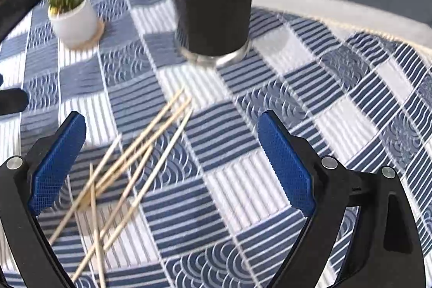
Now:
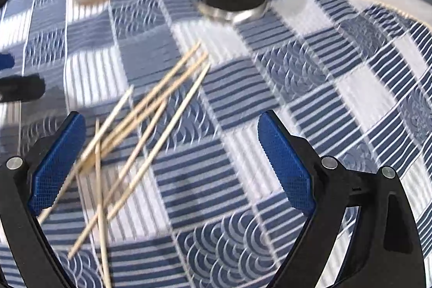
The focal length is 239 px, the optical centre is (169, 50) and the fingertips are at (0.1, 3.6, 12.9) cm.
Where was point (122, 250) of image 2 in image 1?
[117, 276]
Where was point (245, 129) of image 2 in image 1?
[225, 169]
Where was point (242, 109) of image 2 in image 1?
[223, 151]
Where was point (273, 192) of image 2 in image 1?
[252, 225]
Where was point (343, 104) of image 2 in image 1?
[322, 139]
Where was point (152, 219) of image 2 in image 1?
[143, 250]
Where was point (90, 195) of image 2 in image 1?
[88, 229]
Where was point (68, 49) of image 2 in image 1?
[61, 95]
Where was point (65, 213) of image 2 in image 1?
[66, 245]
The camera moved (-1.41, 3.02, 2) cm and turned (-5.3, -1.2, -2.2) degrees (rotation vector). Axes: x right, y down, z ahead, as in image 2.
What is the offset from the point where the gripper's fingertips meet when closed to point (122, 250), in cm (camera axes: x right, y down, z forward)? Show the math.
Same point in image 1: (117, 276)
Lens distortion: too large to triangulate
Estimated depth ≈ 15.0 cm
Right of the camera ≈ -4.1 cm
Down from the camera ≈ 17.5 cm
Offset = (right, down, depth) - fingertips = (-4.1, 17.5, 15.0) - (0.1, 3.6, 12.9) = (-4.2, 13.9, 2.1) cm
Between the fingers? no
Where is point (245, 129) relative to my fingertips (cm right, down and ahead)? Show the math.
Same point in image 1: (225, 169)
Lens distortion: large, but it mostly cancels out here
With the camera's turn undone = (225, 169) rotated by (5.3, 1.2, 2.2) degrees = (224, 145)
Disparity in x = 224 - 245 = -21 px
Pixels from centre = 224 - 169 = 55 px
Depth = (focal length × move right - pixels from centre × move ahead) / disparity = (239 × (-1.41) - 55 × 2) / (-21) = (-336.99 - 110) / (-21) = -446.99 / (-21) = 21.3 cm
Right of the camera ≈ 7.4 cm
Down from the camera ≈ 7.6 cm
Offset = (right, down, depth) - fingertips = (7.4, 7.6, 21.3) - (0.1, 3.6, 12.9) = (7.3, 4.0, 8.4) cm
Between the fingers? no
